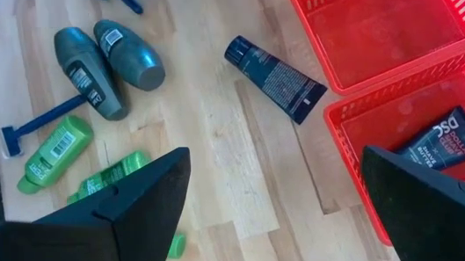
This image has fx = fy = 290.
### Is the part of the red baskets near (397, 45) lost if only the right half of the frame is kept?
no

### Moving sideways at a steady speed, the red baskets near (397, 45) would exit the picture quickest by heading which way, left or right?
right

